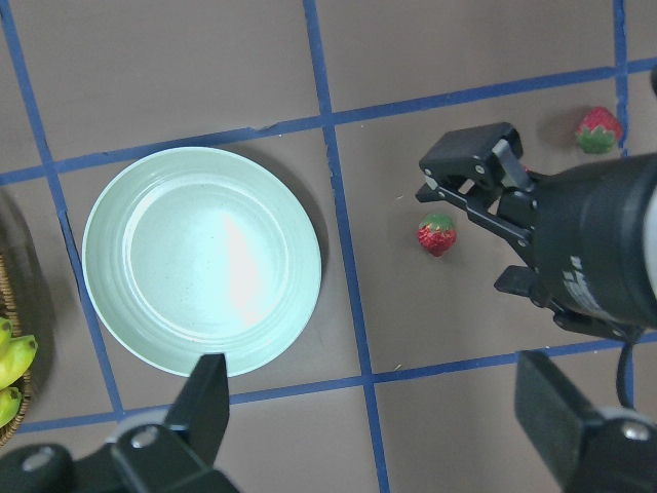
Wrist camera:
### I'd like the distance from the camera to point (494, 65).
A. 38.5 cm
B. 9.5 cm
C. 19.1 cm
A

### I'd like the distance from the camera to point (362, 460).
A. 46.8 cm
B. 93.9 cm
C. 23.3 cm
A

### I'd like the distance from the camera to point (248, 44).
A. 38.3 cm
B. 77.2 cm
A

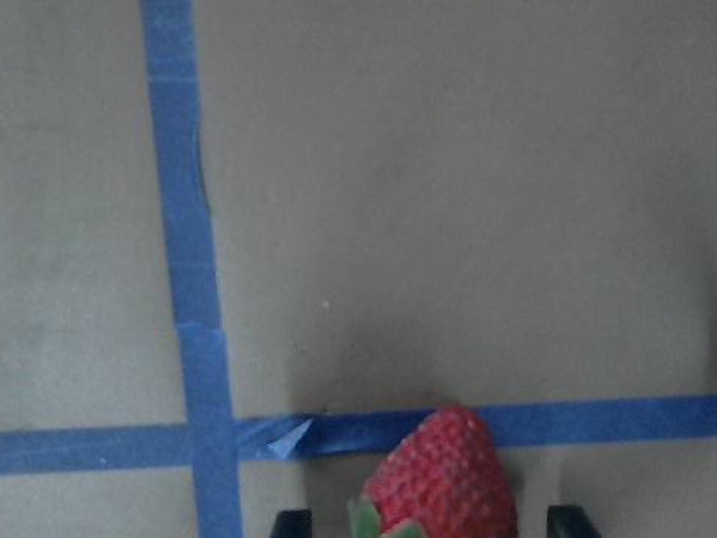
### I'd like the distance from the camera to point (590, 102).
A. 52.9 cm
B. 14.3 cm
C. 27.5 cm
B

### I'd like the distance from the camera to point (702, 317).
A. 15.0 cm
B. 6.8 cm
A

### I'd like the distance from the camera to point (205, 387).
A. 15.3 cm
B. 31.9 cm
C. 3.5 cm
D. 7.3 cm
A

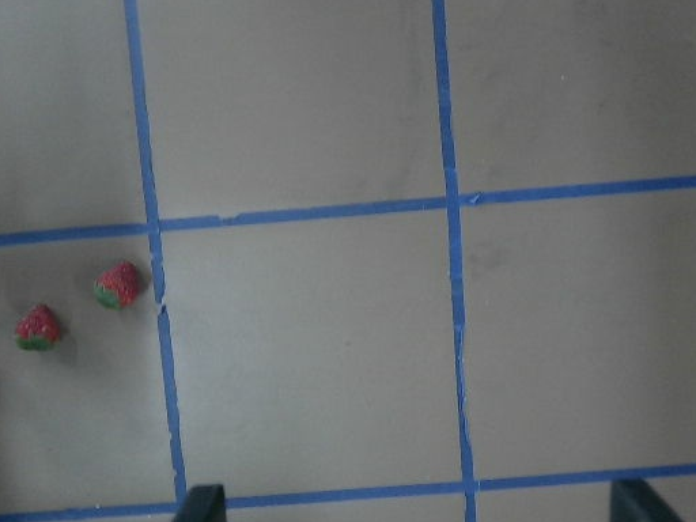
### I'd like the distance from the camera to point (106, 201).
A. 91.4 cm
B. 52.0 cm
B

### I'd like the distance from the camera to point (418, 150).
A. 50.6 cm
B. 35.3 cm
A

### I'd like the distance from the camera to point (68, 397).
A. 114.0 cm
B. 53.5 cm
B

